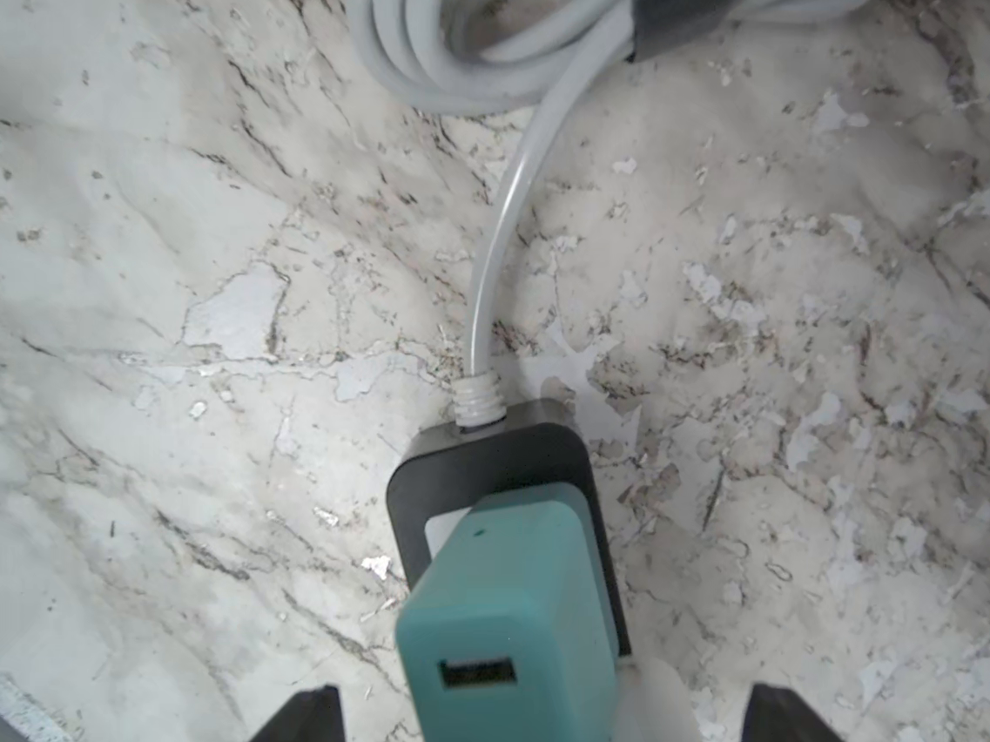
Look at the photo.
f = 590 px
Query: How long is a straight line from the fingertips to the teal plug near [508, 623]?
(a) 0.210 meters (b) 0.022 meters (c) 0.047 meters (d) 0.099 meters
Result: b
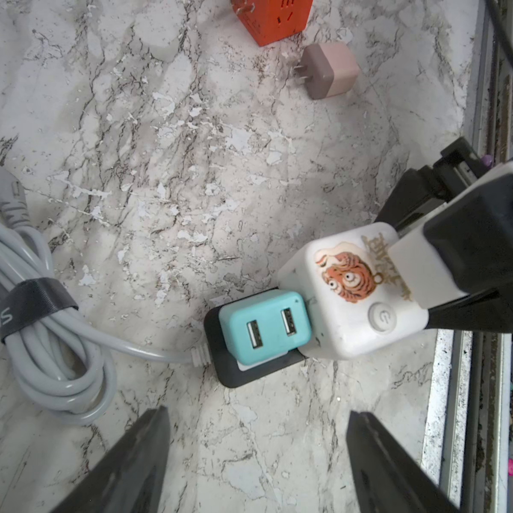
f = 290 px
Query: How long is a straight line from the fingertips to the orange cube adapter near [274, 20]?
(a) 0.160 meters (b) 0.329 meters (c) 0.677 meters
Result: b
